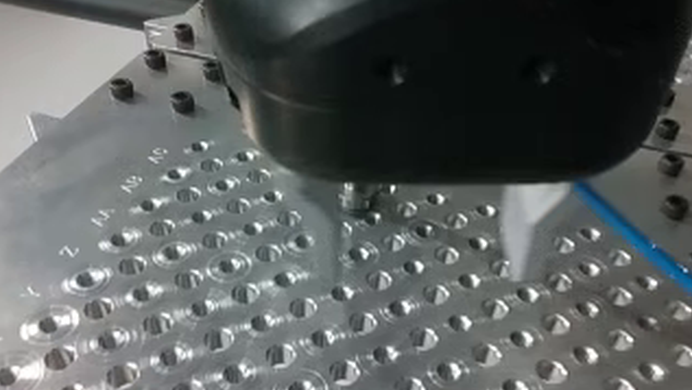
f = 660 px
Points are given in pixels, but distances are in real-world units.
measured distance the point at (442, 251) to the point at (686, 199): 11.0 centimetres
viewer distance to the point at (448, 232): 24.6 centimetres
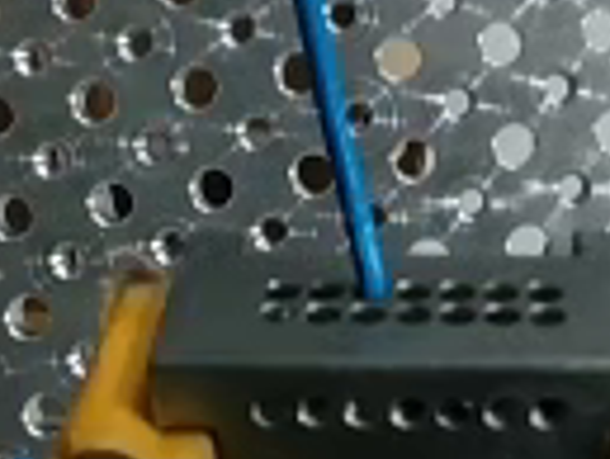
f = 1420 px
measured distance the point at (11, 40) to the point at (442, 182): 9.2 centimetres
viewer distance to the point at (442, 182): 29.4 centimetres
